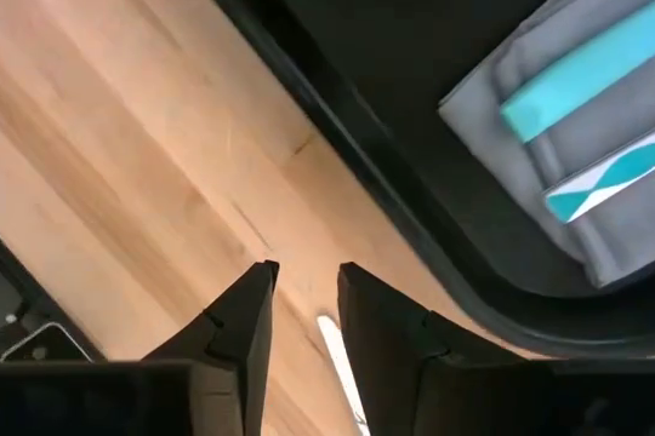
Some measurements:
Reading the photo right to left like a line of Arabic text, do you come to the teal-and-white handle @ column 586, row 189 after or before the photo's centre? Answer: Before
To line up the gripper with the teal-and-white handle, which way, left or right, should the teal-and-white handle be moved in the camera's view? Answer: Left
